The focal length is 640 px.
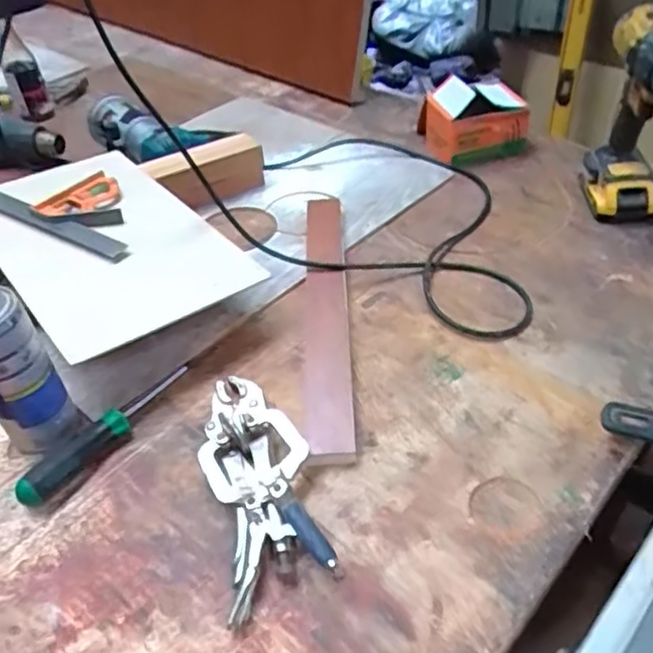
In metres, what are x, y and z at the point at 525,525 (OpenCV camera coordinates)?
(0.165, 0.165, 0.531)

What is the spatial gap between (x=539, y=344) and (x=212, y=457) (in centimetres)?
35.5

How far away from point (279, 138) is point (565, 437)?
696 mm

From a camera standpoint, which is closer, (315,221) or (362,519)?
(362,519)

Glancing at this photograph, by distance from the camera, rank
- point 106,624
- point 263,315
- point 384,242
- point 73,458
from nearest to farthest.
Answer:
1. point 106,624
2. point 73,458
3. point 263,315
4. point 384,242

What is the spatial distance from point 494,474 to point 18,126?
0.897m

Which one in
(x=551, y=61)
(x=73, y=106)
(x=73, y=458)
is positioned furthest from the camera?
(x=551, y=61)

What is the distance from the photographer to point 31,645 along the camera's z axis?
485 mm

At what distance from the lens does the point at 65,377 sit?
687mm

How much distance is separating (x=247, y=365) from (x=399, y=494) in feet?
0.734

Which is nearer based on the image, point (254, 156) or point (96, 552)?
point (96, 552)

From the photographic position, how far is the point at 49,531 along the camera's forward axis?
555 mm

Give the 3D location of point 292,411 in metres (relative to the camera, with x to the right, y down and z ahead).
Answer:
(-0.034, 0.084, 0.626)

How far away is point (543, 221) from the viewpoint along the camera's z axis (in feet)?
2.726

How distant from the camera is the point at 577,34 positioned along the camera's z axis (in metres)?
1.610

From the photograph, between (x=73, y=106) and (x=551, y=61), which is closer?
(x=73, y=106)

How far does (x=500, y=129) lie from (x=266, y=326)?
48.4 centimetres

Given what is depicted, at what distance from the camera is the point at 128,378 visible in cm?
66.7

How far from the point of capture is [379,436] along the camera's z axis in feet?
1.983

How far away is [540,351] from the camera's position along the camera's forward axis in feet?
2.192

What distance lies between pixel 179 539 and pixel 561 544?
315 millimetres

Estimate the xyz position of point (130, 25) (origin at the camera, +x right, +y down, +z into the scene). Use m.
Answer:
(-0.429, -0.659, 1.401)

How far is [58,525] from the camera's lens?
56.1cm
